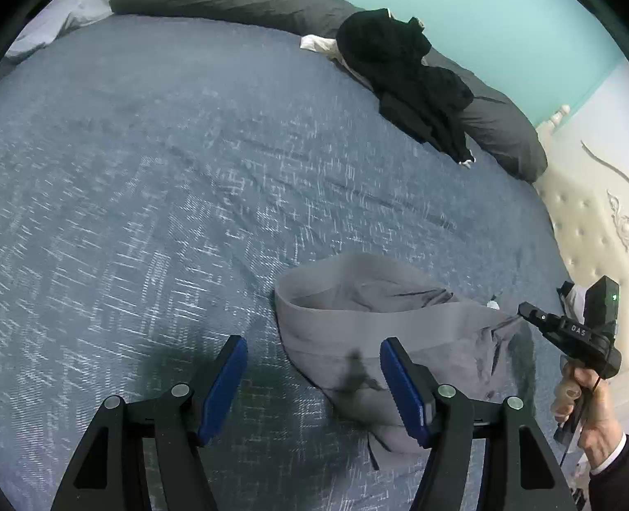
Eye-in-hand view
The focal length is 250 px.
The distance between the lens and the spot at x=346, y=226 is 21.2 cm.
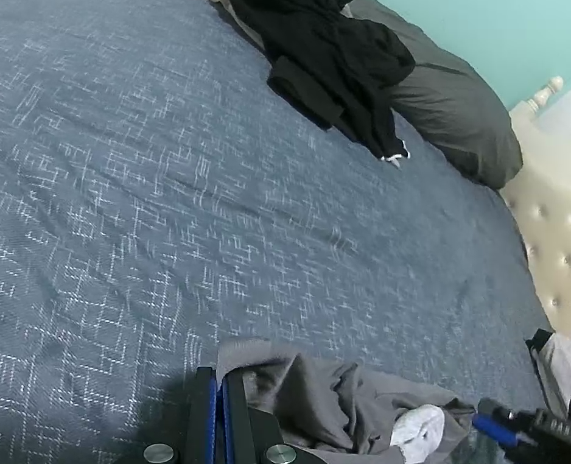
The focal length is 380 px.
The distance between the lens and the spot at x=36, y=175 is 17.9 cm.
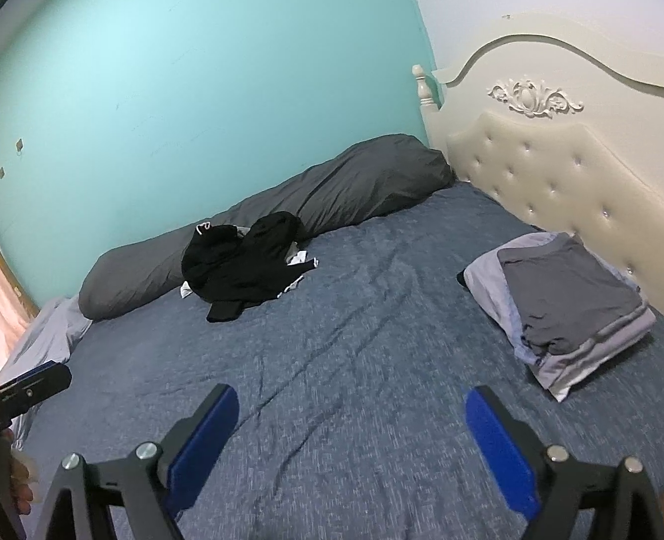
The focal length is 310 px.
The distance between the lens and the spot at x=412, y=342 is 60.4 cm.
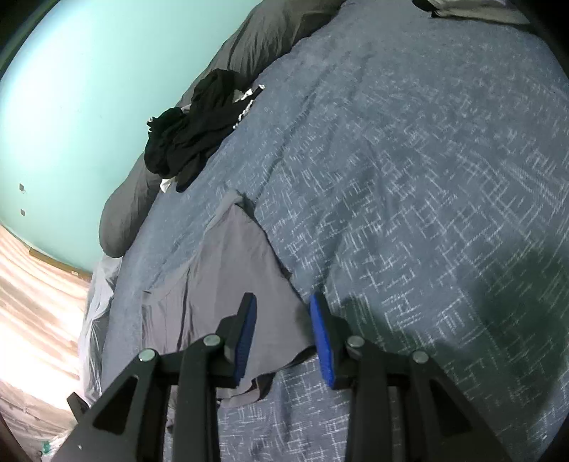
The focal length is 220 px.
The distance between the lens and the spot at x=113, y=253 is 102.1 cm.
